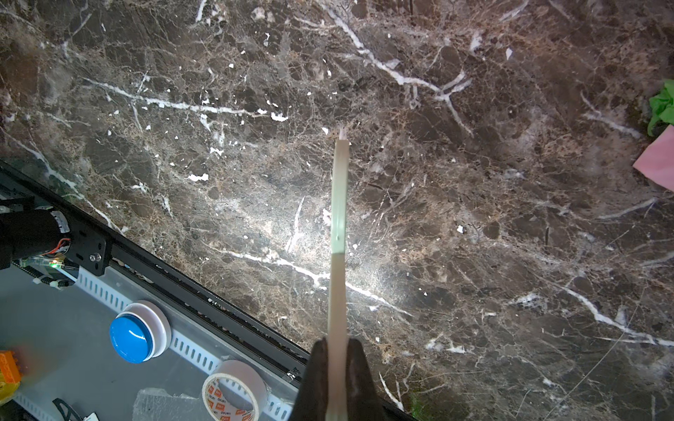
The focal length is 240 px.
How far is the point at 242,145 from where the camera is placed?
0.292 meters

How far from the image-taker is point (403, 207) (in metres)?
0.261

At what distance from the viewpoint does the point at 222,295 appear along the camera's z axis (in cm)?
34.0

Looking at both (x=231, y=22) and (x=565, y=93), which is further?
(x=231, y=22)

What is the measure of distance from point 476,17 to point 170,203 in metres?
0.407

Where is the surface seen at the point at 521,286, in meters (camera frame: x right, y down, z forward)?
(0.196, 0.066, 0.248)

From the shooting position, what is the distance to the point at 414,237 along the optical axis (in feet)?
0.867

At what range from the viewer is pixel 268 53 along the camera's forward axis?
264 millimetres

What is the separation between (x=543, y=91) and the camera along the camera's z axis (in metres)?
0.214

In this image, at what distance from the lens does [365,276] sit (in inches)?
11.24

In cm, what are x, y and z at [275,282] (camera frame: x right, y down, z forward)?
(-7.9, 7.9, 31.6)

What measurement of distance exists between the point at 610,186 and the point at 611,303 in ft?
0.357

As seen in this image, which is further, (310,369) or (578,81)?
(578,81)

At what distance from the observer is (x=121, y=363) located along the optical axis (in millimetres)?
413

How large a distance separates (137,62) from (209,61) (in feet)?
0.354

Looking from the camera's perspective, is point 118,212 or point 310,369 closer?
point 310,369

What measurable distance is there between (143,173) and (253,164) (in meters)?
0.174

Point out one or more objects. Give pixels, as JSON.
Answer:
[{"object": "pale green plastic brush", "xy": [339, 218]}]
